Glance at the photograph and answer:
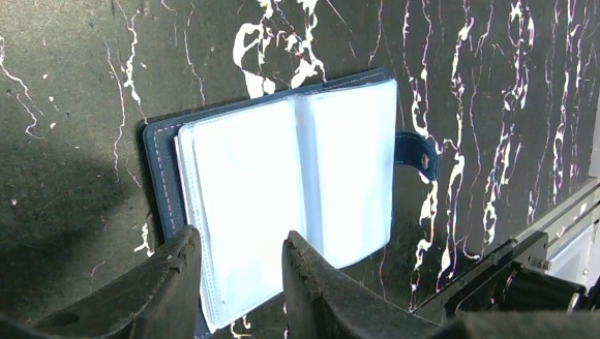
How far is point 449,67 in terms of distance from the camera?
0.33m

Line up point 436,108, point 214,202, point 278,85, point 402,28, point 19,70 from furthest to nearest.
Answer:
point 436,108 > point 402,28 > point 278,85 > point 214,202 > point 19,70

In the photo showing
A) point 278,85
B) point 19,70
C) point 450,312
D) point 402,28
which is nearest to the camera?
point 19,70

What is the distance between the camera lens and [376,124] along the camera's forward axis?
0.24 metres

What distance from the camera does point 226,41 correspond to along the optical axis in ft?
0.64

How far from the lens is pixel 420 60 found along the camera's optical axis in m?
0.30

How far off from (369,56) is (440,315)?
234mm

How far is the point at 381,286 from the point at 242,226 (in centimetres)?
14.8

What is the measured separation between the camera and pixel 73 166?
0.15m

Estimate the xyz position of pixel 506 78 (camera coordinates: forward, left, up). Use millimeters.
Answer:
(397, -170, 76)

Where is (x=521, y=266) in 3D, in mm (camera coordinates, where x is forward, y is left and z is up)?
(458, -214, -95)

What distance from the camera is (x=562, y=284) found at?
0.42 meters

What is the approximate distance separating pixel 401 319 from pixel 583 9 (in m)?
0.54

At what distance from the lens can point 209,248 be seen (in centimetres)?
19.0

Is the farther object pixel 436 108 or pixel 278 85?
pixel 436 108

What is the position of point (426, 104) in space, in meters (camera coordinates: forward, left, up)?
(0.317, -0.084, 0.043)

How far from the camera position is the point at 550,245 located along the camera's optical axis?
21.73 inches

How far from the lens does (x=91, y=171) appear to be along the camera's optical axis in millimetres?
159

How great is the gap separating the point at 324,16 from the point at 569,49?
1.204 ft

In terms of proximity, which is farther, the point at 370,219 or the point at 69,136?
the point at 370,219

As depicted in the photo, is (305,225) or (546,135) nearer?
(305,225)

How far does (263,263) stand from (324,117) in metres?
0.08

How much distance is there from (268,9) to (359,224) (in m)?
0.12
